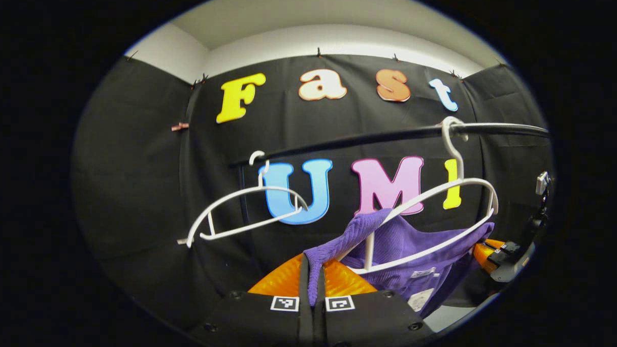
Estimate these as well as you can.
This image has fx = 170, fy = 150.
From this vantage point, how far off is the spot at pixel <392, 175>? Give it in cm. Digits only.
65.4
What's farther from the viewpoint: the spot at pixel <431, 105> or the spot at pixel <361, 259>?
spot at pixel <431, 105>
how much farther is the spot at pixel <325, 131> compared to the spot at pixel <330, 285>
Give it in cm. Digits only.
63.6
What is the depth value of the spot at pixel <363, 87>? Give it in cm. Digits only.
69.6
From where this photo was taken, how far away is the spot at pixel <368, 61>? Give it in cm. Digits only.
69.7
